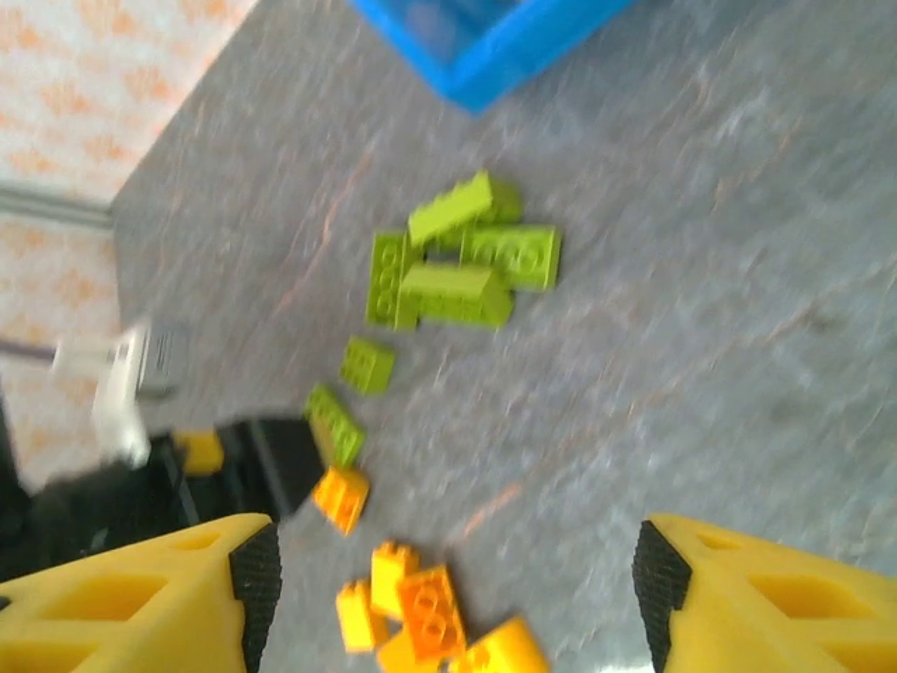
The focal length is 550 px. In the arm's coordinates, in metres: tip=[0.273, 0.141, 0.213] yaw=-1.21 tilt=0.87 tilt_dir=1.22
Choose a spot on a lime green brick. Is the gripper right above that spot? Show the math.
Lime green brick: at (524, 251)
Going straight down, the gripper lands at: (756, 435)
Gap right in the picture ~ -0.112 m
Gap up in the picture ~ 0.097 m
Picture right, in the arm's axes = (cos(yaw), sin(yaw)) = (cos(-1.21), sin(-1.21)) = (0.353, -0.936)
Picture up, in the arm's axes = (-sin(yaw), cos(yaw)) = (0.936, 0.353)
Move = gap right * picture right + gap up * picture up = -0.112 * (0.353, -0.936) + 0.097 * (0.936, 0.353) = (0.051, 0.139) m
Target = tip + move = (0.273, 0.141) + (0.051, 0.139) = (0.324, 0.280) m
Distance to move = sqrt(0.051**2 + 0.139**2) = 0.148 m
Lined up (within 0.02 m)? 0.148 >= 0.02, so no
